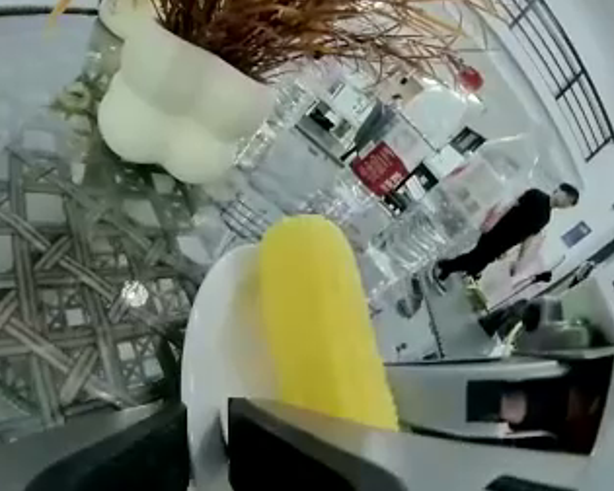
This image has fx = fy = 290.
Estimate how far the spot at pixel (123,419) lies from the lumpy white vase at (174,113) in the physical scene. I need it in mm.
Somewhere around 146 millimeters.
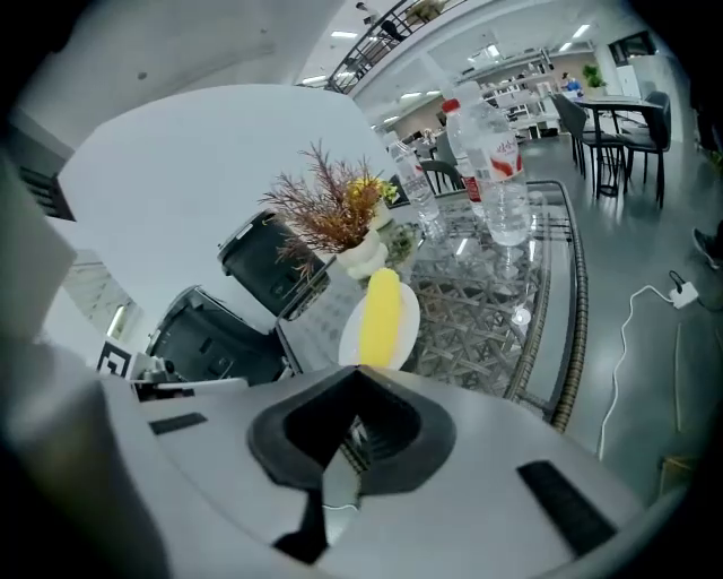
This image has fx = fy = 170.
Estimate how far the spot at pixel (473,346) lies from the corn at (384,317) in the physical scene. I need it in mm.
Somewhere around 116 millimeters.
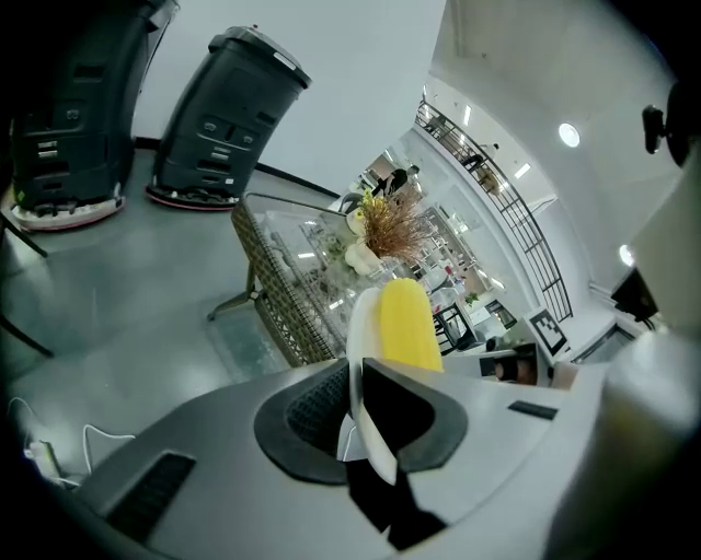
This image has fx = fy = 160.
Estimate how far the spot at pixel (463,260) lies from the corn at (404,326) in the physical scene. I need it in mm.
Somewhere around 5428 millimeters.
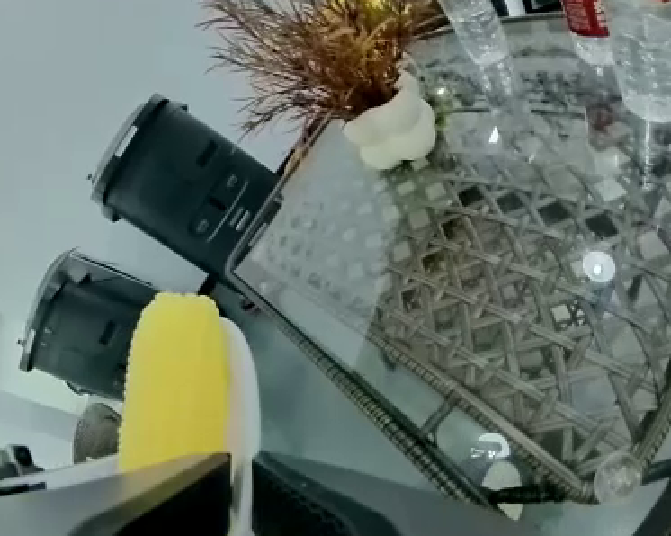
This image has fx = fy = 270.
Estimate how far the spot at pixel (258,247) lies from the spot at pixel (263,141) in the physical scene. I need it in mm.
Somewhere around 1742 millimeters.
